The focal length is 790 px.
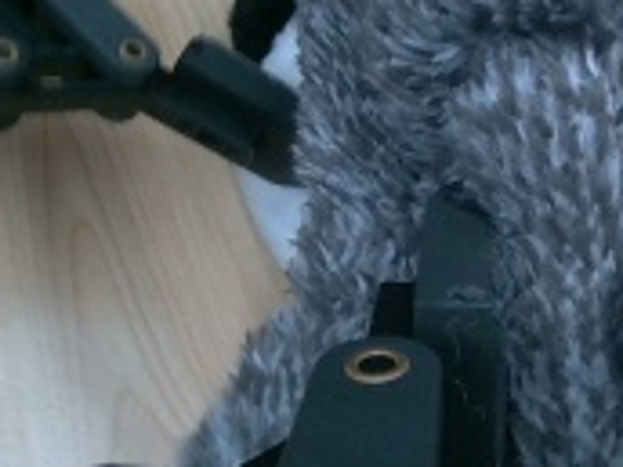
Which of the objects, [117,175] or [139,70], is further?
[117,175]

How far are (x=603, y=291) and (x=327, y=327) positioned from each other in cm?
3.4

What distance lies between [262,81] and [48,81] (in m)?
0.039

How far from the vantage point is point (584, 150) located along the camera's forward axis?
81mm

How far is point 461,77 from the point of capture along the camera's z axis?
0.090 metres

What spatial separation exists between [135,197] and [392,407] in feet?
0.698

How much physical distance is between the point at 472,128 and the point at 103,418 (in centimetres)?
18.1

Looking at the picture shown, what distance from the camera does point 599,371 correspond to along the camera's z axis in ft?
0.260

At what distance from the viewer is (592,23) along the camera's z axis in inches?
3.25

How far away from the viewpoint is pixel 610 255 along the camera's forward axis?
0.265 feet

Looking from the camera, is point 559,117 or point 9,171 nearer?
point 559,117

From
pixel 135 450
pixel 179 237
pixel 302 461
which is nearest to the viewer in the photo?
pixel 302 461

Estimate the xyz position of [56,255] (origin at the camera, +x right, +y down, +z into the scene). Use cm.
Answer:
(-7.6, 0.6, 26.5)

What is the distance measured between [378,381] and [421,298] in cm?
1.2

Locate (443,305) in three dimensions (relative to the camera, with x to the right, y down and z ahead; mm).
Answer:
(13, 7, 75)

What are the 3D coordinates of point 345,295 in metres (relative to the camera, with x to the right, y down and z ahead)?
(0.005, 0.008, 0.099)

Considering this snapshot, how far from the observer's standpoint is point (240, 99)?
0.545 feet

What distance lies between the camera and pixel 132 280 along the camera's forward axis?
25.6cm

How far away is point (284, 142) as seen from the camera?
16.9cm

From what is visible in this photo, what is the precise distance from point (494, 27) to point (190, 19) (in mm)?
225

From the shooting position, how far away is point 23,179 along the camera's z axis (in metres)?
0.280

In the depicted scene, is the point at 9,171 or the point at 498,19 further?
the point at 9,171

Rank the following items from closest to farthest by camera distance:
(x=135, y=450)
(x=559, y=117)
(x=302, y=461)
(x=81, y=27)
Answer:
(x=302, y=461) → (x=559, y=117) → (x=81, y=27) → (x=135, y=450)
